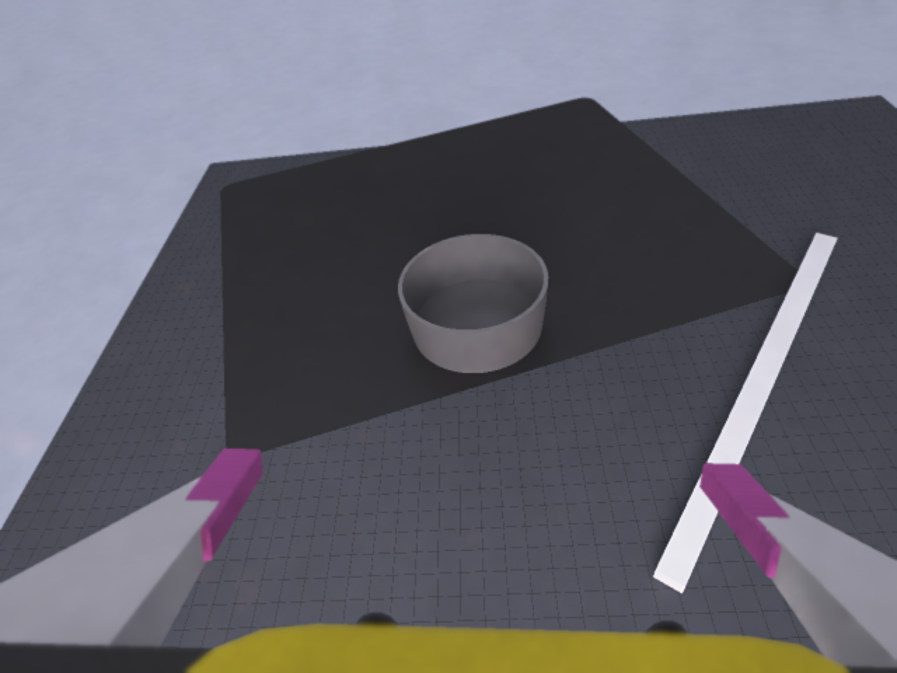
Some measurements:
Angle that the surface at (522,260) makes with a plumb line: 4°
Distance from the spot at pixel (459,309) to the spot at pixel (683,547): 197 mm
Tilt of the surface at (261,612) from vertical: 90°
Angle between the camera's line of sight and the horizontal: 46°
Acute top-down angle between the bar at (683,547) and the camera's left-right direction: 54°
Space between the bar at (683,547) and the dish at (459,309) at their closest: 114 mm
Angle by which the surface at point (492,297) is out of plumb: 90°
